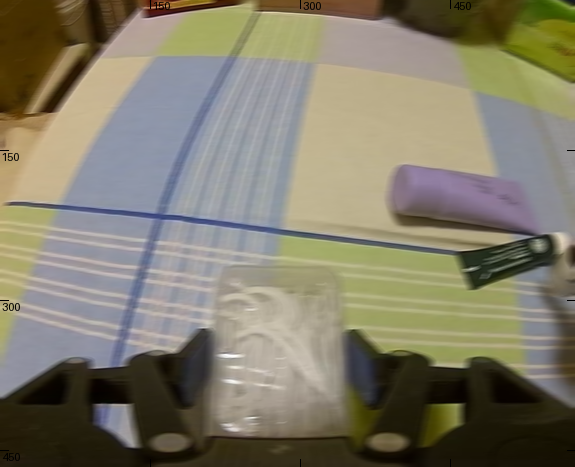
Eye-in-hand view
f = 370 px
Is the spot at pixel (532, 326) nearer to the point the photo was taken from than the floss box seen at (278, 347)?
No.
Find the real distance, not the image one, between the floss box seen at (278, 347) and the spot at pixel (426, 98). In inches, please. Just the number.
9.5
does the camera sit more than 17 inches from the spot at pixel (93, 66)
No.
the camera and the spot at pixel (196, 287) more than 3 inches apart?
Yes.
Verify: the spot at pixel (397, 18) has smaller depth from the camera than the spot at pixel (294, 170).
No.
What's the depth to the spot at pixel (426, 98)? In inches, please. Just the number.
10.9
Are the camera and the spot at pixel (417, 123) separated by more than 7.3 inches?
Yes.
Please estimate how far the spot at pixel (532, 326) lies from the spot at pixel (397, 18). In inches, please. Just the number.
13.5
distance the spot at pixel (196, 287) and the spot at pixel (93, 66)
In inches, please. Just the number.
10.0
